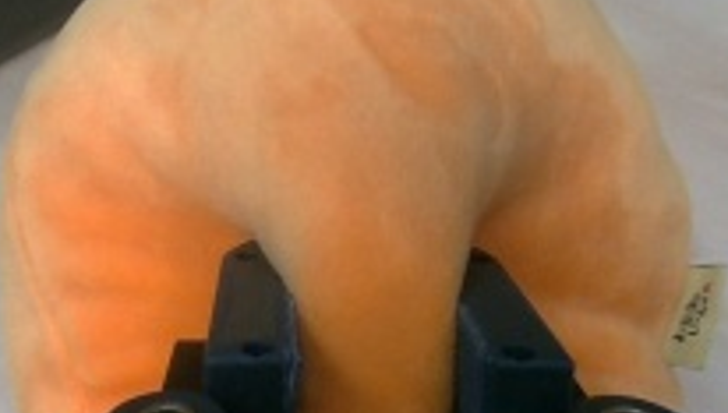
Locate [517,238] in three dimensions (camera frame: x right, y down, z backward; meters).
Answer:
(0.022, 0.005, -0.118)

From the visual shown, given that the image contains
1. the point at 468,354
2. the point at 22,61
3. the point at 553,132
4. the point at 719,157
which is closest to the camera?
the point at 468,354

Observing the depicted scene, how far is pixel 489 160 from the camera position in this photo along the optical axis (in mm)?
101

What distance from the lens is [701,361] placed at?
0.704 ft

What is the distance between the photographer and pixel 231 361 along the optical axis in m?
0.075

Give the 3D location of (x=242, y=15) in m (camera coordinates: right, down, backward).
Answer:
(-0.015, -0.023, -0.096)

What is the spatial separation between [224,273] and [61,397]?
0.032 meters

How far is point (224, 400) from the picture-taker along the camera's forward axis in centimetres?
7.5

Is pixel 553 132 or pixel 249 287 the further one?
pixel 553 132

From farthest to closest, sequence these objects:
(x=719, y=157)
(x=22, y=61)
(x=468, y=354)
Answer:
(x=22, y=61), (x=719, y=157), (x=468, y=354)

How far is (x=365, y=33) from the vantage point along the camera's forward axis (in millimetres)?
94

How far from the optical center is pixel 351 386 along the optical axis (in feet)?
0.281

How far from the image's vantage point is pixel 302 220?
3.45 inches

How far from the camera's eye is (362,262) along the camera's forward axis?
8.6 centimetres

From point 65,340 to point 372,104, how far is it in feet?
0.174

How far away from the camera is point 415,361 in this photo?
0.086 meters

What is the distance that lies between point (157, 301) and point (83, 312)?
1.0 cm

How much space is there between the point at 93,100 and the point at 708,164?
207 mm

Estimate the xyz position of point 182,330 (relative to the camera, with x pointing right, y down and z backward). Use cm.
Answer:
(-2.5, 1.7, -10.4)

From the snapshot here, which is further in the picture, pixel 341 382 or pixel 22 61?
pixel 22 61

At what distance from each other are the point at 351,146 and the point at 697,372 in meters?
0.162

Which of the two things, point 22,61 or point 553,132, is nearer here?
point 553,132
